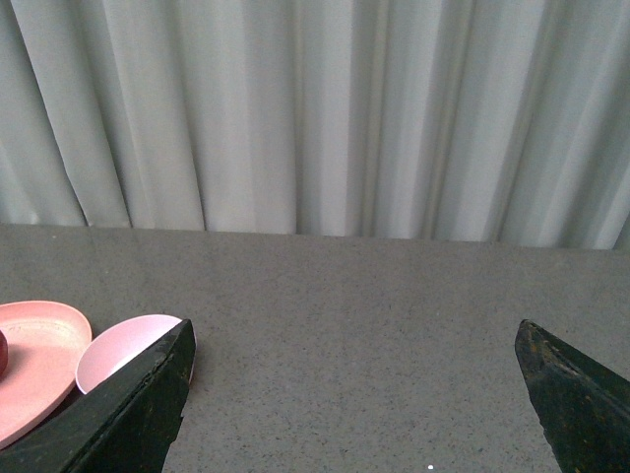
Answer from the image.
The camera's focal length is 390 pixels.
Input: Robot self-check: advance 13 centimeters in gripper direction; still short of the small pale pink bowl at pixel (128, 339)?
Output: Yes.
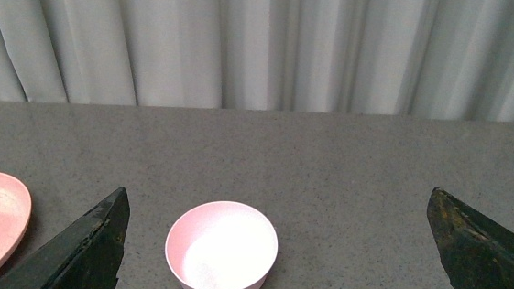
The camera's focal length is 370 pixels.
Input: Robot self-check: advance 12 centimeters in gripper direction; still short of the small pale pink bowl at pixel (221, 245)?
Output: Yes.
